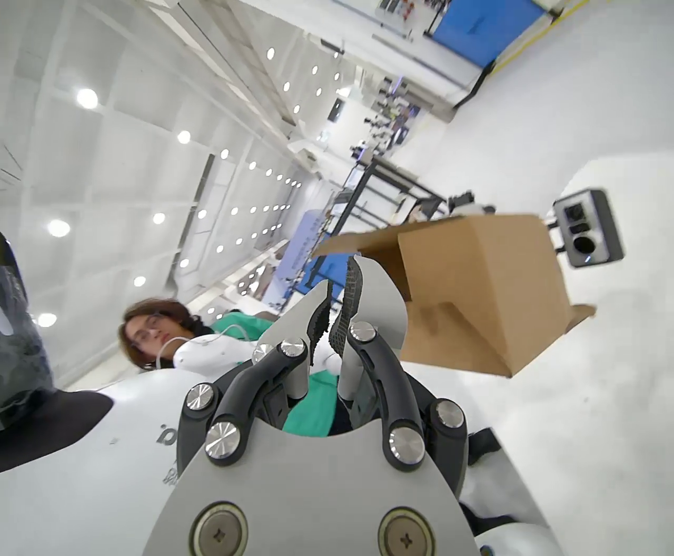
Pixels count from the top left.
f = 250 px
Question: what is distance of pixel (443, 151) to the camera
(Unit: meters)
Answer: It's roughly 3.513 meters from the lens.

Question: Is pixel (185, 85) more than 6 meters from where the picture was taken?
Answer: Nope.

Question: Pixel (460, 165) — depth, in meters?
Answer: The camera is 2.806 meters from pixel (460, 165).

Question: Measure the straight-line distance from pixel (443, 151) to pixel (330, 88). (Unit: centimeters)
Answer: Around 329.6 centimeters.

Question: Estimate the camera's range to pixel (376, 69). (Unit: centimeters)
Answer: That's 387.3 centimeters.

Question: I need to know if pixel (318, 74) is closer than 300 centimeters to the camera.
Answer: Nope.

